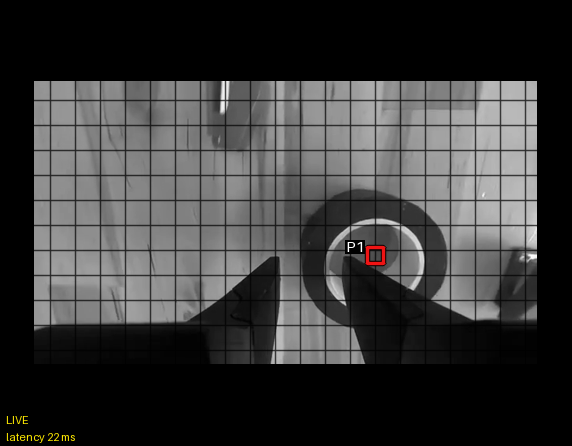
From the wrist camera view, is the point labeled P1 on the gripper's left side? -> No
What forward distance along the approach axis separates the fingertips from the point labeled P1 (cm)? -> 2.5
